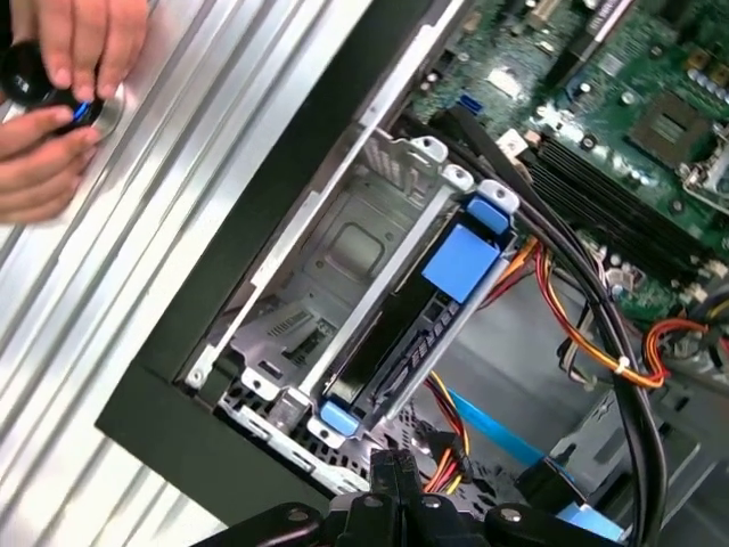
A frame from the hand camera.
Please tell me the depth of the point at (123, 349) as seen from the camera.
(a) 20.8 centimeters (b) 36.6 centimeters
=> (b) 36.6 centimeters
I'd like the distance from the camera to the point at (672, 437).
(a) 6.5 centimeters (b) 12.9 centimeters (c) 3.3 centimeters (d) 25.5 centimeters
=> (d) 25.5 centimeters
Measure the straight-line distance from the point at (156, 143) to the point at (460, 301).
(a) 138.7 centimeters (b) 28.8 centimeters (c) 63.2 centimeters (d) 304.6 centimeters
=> (b) 28.8 centimeters
